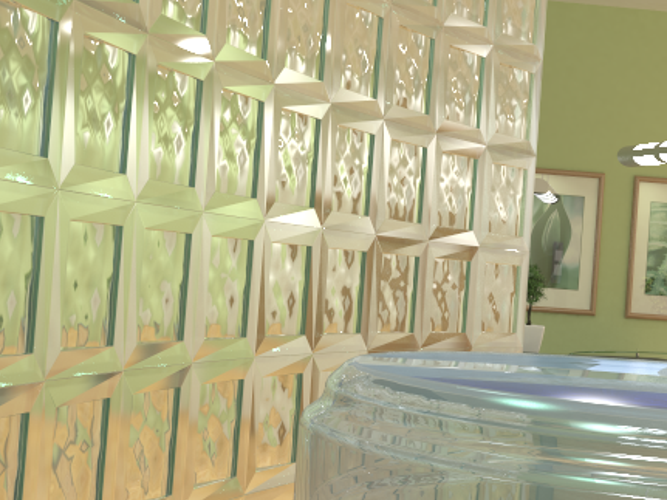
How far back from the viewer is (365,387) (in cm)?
45

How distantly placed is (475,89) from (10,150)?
4.77 feet

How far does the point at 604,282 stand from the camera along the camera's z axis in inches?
373

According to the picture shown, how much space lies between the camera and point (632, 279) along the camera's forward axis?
372 inches

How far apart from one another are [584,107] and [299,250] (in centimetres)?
763

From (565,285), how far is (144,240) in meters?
7.99

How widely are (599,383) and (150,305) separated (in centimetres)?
128

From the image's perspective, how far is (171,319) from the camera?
5.80 ft

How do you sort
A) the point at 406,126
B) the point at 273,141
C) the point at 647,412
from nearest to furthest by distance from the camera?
the point at 647,412, the point at 273,141, the point at 406,126

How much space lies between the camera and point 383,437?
1.40ft

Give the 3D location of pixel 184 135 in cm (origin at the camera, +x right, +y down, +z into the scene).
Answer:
(-19, -15, 177)

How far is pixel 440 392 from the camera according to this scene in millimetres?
421

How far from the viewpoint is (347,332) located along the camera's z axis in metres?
2.30

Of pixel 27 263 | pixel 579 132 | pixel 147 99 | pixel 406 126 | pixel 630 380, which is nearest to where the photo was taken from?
pixel 630 380

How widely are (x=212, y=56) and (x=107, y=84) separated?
0.29 m

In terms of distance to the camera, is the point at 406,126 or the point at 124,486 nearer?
the point at 124,486

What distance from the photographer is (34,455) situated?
56.9 inches

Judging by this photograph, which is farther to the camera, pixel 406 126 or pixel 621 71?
pixel 621 71

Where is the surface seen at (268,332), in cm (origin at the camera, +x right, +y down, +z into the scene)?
(-10, 12, 206)

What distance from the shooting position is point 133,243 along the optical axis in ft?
5.41

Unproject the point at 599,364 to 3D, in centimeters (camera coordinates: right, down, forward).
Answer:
(11, 5, 58)

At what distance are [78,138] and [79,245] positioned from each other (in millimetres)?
116

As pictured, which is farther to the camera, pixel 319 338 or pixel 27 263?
pixel 319 338
